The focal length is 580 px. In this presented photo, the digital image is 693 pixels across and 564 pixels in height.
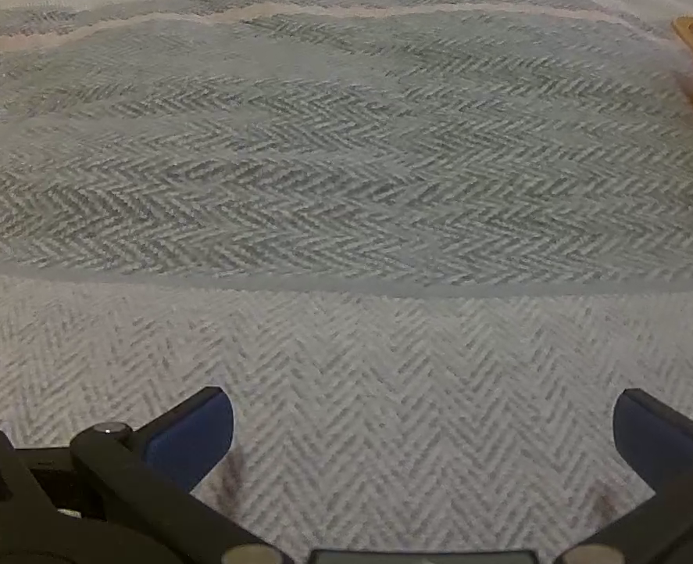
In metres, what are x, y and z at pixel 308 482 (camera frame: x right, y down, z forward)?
(-0.012, 0.058, 0.164)

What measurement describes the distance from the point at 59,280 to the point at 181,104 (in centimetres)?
16.3

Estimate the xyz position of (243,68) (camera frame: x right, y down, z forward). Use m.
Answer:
(-0.074, -0.145, 0.382)

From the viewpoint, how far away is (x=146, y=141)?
31.0 centimetres

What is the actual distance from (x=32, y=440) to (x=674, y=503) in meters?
0.175

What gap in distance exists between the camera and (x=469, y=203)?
0.293 metres

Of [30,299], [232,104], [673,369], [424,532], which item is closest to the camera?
[424,532]

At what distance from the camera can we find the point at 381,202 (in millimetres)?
293

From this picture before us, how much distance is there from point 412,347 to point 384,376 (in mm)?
17

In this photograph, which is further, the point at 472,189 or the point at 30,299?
the point at 472,189

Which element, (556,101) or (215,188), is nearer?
(215,188)

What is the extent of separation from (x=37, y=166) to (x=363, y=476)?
0.247 meters

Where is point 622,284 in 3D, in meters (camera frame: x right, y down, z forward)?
(0.120, 0.002, 0.237)

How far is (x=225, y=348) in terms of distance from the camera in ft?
0.659

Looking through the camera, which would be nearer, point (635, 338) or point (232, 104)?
point (635, 338)

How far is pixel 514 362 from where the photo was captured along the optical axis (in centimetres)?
20.0

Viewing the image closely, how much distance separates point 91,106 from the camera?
1.167ft

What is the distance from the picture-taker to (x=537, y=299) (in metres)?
0.231

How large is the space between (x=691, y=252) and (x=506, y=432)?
153 millimetres

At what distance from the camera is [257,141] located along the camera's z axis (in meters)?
0.318

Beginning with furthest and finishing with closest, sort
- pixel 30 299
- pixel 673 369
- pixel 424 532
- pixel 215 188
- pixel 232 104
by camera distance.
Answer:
pixel 232 104, pixel 215 188, pixel 30 299, pixel 673 369, pixel 424 532

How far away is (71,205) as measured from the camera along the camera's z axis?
10.60 inches

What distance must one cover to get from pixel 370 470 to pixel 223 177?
0.593 feet
